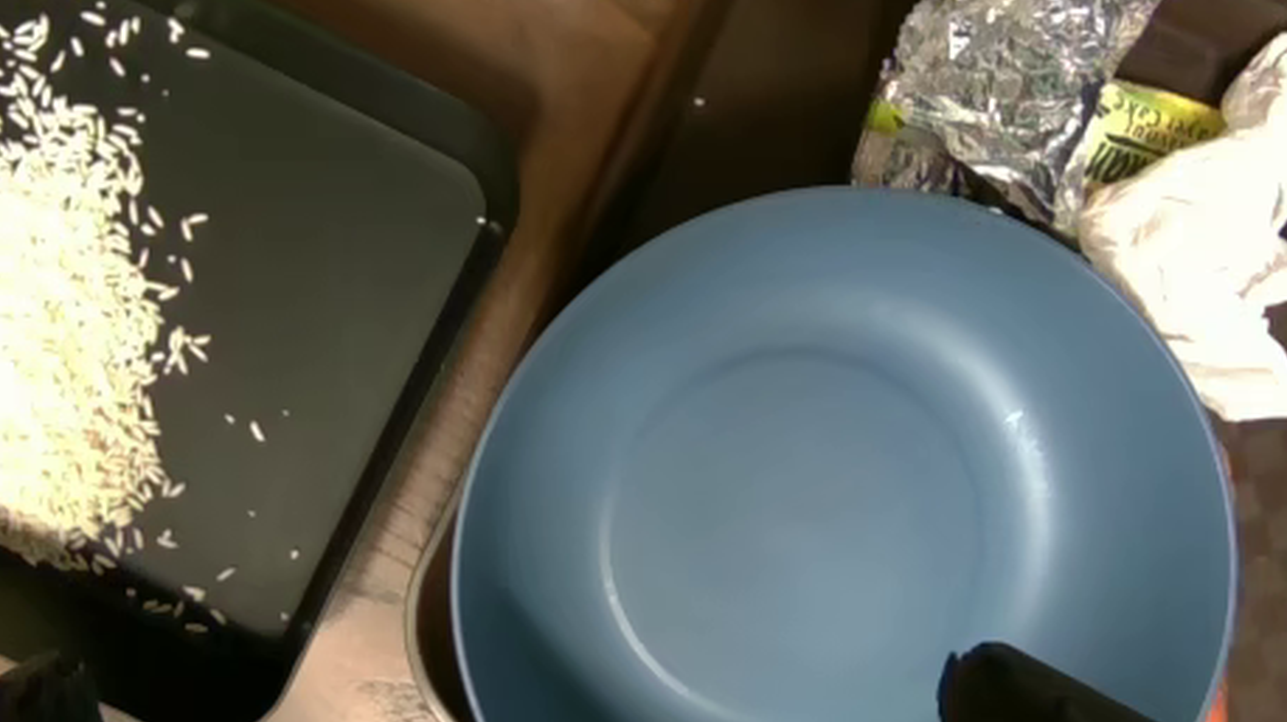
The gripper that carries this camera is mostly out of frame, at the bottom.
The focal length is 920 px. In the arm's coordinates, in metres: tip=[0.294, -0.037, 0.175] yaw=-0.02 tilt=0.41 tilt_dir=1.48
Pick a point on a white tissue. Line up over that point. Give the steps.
White tissue: at (1178, 228)
Spot straight below the gripper: (496, 482)
Offset right in the image ≈ 0.185 m
Offset up in the image ≈ 0.069 m
Image right, in the arm's axes = (cos(yaw), sin(yaw)) = (cos(-0.02), sin(-0.02)) = (1.000, -0.020)
Image up, in the arm's axes = (-sin(yaw), cos(yaw)) = (0.020, 1.000)
Move = offset right × image right + offset up × image up = 0.185 × (1.000, -0.020) + 0.069 × (0.020, 1.000) = (0.186, 0.065) m
Goal = tip + move = (0.294, -0.037) + (0.186, 0.065) = (0.480, 0.028) m
Length of the move = √(0.186² + 0.065²) = 0.197 m
Lined up to begin with (within 0.02 m)? 0.197 ≥ 0.02, so no
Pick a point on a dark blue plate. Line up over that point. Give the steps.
Dark blue plate: at (850, 459)
Spot straight below the gripper: (496, 482)
Offset right in the image ≈ 0.108 m
Offset up in the image ≈ 0.001 m
Image right, in the arm's axes = (cos(yaw), sin(yaw)) = (cos(-0.02), sin(-0.02)) = (1.000, -0.020)
Image up, in the arm's axes = (-sin(yaw), cos(yaw)) = (0.020, 1.000)
Move = offset right × image right + offset up × image up = 0.108 × (1.000, -0.020) + 0.001 × (0.020, 1.000) = (0.108, -0.001) m
Goal = tip + move = (0.294, -0.037) + (0.108, -0.001) = (0.402, -0.038) m
Length of the move = √(0.108² + (-0.001)²) = 0.108 m
Lined up to begin with (within 0.02 m)? 0.108 ≥ 0.02, so no
